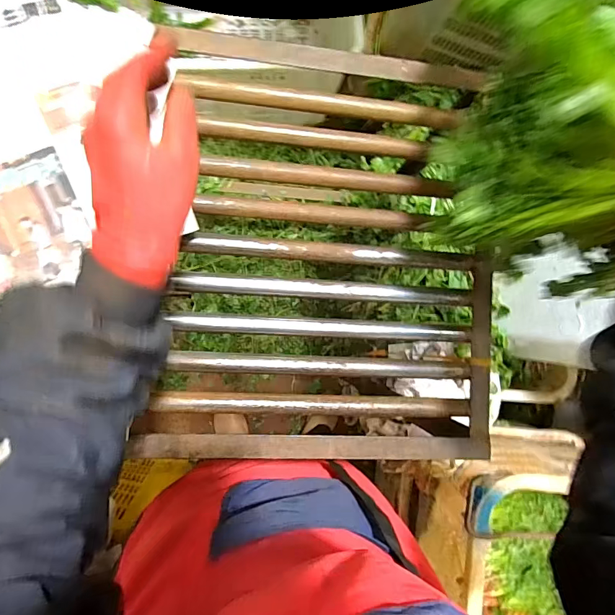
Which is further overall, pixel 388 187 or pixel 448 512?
pixel 448 512

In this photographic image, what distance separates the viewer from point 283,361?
489 mm

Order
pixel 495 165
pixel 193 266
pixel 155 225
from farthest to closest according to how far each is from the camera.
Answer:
pixel 193 266 > pixel 495 165 > pixel 155 225

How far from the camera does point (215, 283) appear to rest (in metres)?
0.488

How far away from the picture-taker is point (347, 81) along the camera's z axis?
1026 mm

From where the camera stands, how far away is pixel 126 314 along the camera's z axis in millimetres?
252

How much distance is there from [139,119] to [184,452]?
0.358 meters

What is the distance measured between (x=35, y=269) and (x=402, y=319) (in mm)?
710

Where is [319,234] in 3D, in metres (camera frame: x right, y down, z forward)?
(0.037, -0.222, 1.222)

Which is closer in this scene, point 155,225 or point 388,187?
point 155,225

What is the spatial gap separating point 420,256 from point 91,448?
1.356 ft

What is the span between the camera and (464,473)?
2.494 ft

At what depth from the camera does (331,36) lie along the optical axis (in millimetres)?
1205

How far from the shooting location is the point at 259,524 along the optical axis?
0.422 metres

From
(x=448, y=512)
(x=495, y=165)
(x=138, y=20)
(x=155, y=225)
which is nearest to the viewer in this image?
(x=155, y=225)

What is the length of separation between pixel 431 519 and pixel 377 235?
24.59 inches

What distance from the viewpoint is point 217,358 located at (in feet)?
1.580

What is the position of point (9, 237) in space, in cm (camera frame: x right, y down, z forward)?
(-27.6, -6.5, 37.5)

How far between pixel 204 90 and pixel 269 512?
48.5 centimetres

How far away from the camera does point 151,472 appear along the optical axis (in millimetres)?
1027

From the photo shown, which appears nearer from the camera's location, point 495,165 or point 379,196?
point 495,165

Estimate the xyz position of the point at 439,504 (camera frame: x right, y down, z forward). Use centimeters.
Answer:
(26.6, 39.8, 81.6)

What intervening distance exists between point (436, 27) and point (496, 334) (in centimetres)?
65.7
